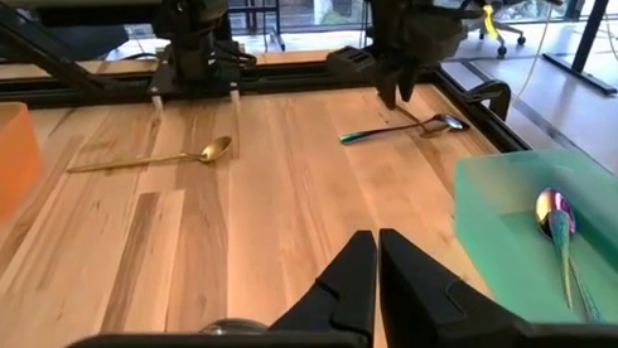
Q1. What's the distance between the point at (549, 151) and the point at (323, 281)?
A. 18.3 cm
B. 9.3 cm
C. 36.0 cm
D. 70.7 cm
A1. C. 36.0 cm

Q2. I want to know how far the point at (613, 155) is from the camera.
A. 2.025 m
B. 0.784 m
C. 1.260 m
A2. A. 2.025 m

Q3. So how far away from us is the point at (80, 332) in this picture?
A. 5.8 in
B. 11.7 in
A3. B. 11.7 in

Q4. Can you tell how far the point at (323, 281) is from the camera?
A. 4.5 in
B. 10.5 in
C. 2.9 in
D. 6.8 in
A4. C. 2.9 in

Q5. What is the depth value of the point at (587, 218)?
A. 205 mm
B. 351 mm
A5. B. 351 mm

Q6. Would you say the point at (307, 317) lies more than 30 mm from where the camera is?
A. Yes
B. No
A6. A. Yes

